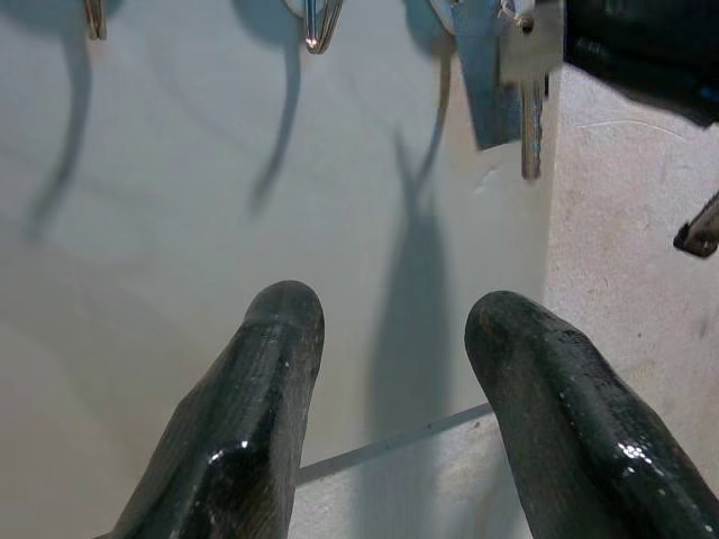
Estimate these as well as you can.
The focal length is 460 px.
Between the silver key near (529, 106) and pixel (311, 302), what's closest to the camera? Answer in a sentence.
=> Of pixel (311, 302) and the silver key near (529, 106), the one nearer the lens is pixel (311, 302).
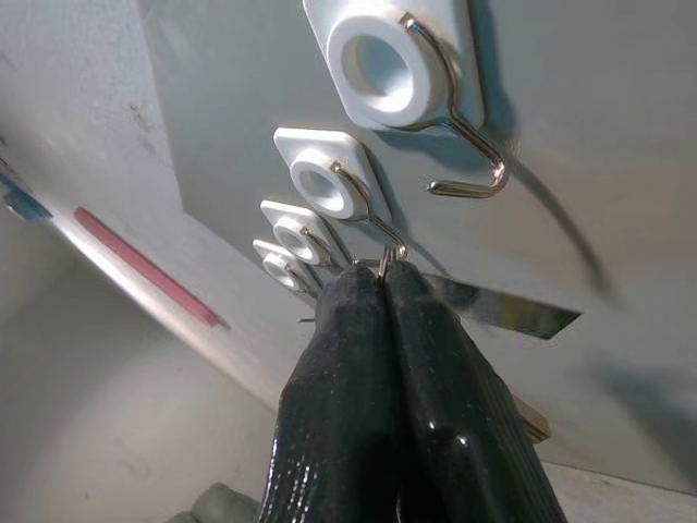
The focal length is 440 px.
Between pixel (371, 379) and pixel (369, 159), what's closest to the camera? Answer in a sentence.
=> Of pixel (369, 159) and pixel (371, 379), the one nearer the lens is pixel (371, 379).
